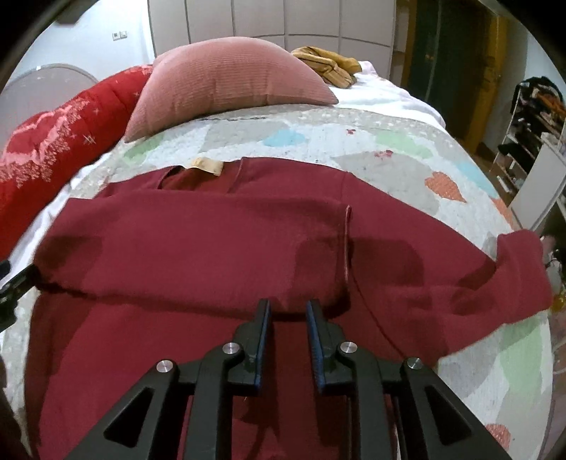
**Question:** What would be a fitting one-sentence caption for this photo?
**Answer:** A robot gripper reaches over a dark red long-sleeved garment that is partly folded on a bed.

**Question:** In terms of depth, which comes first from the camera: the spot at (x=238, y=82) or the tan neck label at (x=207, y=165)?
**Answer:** the tan neck label at (x=207, y=165)

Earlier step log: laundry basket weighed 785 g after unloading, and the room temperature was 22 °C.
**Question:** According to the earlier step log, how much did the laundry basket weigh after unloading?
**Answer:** The laundry basket weighed 785 g after unloading.

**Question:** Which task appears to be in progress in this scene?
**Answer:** A long-sleeved garment seems to be getting folded on a bed.

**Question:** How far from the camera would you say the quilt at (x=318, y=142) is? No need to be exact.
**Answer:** 10 inches

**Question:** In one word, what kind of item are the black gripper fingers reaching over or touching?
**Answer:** Garment

